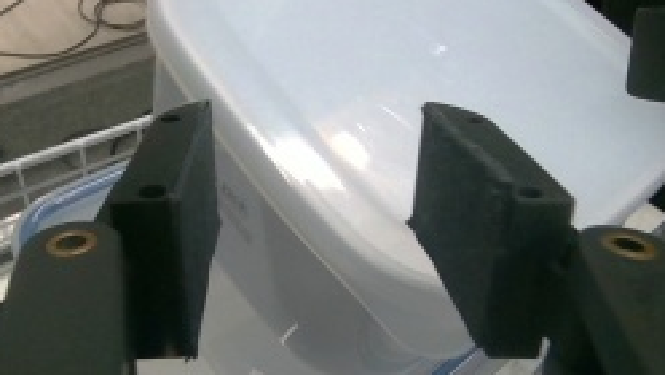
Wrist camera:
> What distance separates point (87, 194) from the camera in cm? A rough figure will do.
19 cm
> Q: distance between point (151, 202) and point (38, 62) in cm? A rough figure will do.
184 cm
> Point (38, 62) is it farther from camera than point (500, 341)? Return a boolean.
true
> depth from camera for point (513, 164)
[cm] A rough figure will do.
9 cm
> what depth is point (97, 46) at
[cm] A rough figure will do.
176 cm
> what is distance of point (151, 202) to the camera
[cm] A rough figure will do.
8 cm
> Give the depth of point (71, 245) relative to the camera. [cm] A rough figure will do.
7 cm
